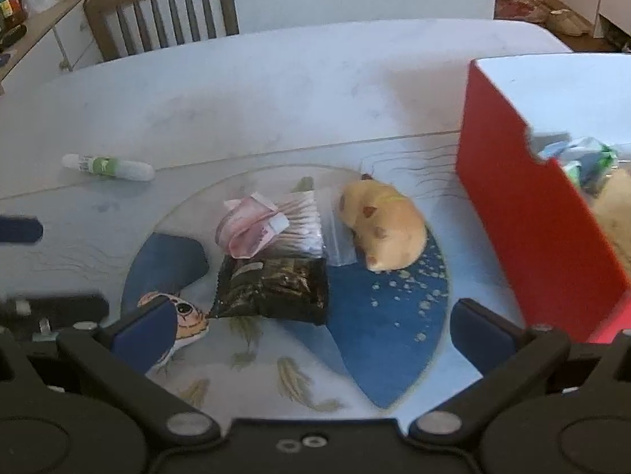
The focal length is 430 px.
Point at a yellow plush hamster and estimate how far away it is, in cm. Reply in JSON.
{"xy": [384, 232], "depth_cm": 24.9}
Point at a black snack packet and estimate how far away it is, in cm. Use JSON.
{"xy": [277, 286], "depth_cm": 24.8}
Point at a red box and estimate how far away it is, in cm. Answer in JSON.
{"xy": [546, 224], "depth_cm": 20.5}
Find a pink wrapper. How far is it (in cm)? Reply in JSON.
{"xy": [247, 232], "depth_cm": 26.8}
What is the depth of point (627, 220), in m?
0.233
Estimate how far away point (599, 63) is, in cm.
27.4
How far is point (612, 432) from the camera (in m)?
0.045
